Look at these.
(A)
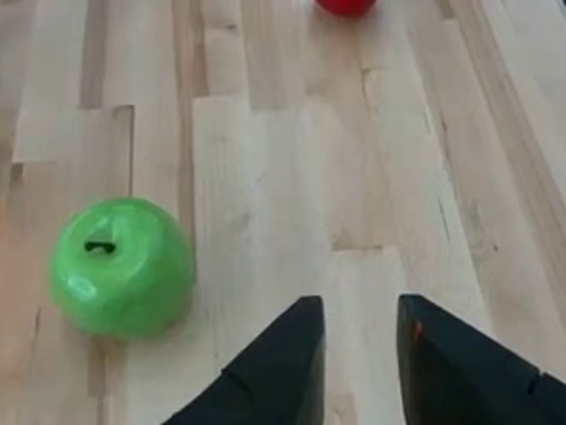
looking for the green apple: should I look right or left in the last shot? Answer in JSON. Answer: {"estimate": "left"}
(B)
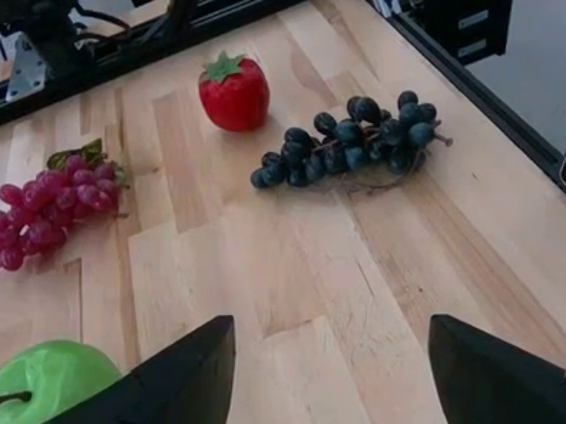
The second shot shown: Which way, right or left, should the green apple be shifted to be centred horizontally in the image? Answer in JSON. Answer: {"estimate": "right"}
